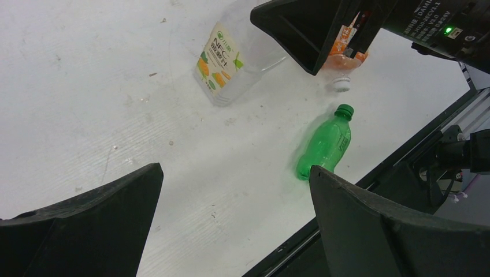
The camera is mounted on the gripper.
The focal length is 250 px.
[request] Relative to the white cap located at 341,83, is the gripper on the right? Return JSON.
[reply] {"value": false}
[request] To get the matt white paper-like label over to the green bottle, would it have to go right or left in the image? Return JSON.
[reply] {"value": "right"}
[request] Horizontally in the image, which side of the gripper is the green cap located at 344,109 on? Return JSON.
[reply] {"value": "right"}
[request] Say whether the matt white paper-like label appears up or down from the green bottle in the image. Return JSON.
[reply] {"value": "up"}
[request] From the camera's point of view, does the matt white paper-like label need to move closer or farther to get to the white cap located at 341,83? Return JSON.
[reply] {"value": "farther"}
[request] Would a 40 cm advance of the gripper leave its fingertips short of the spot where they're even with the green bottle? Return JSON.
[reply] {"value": false}
